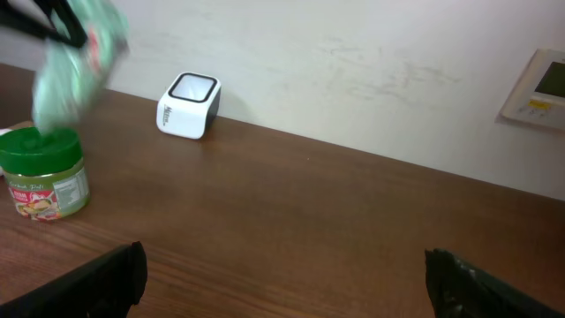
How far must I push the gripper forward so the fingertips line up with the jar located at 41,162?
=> About 6.8 in
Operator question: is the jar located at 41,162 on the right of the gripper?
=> No
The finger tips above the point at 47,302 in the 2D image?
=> Yes
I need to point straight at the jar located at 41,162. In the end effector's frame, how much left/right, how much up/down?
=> Left 9.1 in, down 1.8 in
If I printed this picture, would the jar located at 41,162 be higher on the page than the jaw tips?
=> Yes
